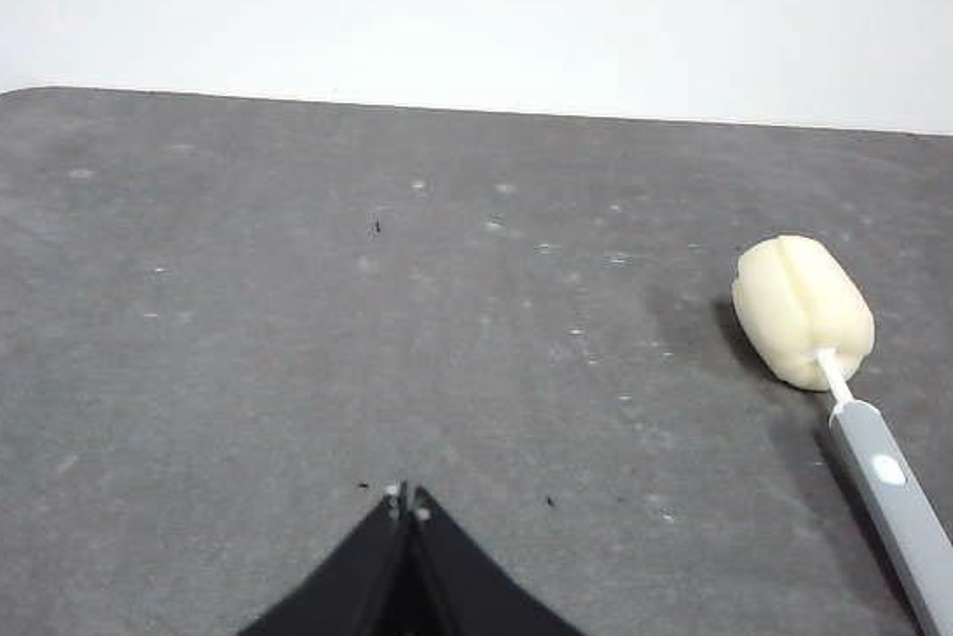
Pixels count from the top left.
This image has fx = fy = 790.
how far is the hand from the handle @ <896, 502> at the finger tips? 9 inches
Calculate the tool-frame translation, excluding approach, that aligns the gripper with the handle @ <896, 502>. right: 7 inches, down: 3 inches
